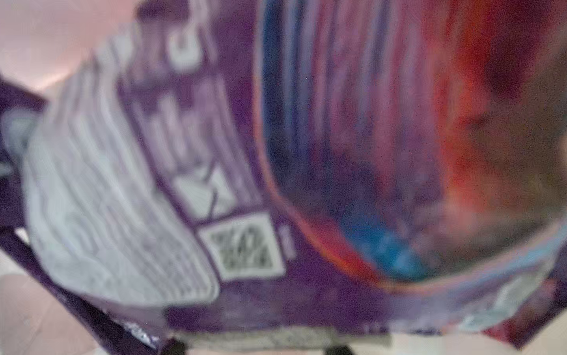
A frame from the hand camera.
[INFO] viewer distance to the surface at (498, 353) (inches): 5.4
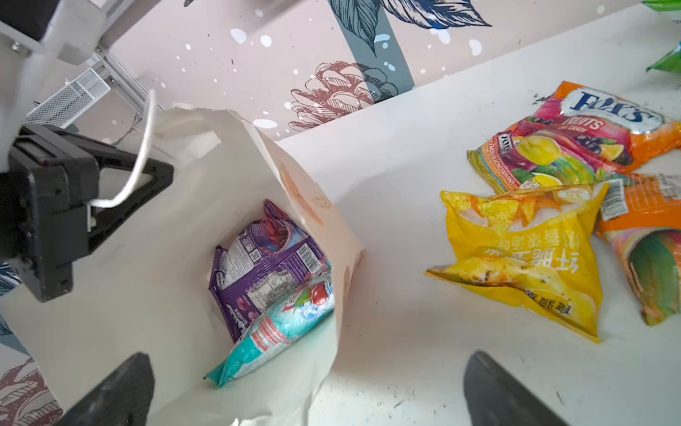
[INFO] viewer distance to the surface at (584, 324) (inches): 10.4
